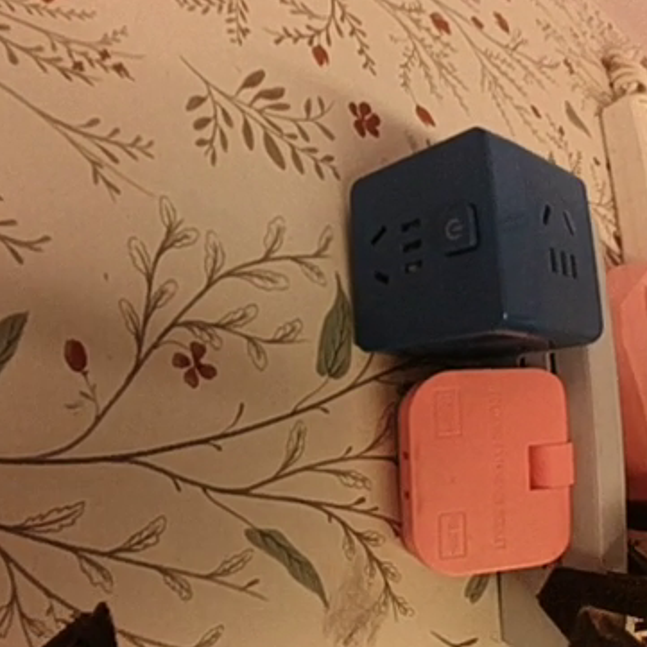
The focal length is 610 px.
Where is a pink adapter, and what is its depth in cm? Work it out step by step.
Pixel: (484, 432)
Endpoints: (483, 369), (489, 571)
Apparent size = sqrt((489 - 483)^2 + (571 - 369)^2) = 202 px
Actual size: about 6.4 cm
Distance = focal length * actual size / apparent size = 610 * 6.4 / 202 = 19.3 cm
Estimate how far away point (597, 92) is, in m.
0.408
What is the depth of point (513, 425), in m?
0.188
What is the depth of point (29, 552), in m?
0.123
